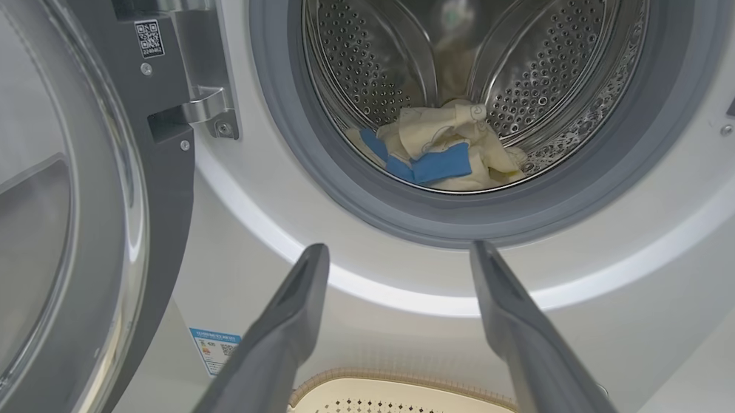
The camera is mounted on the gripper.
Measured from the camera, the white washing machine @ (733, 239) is 27 centimeters away.
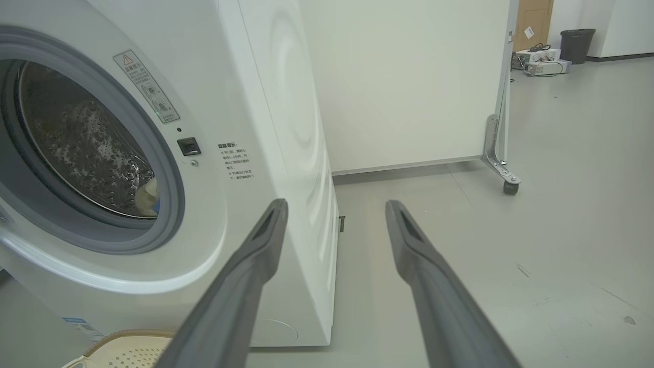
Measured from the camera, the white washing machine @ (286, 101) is 38 centimeters away.
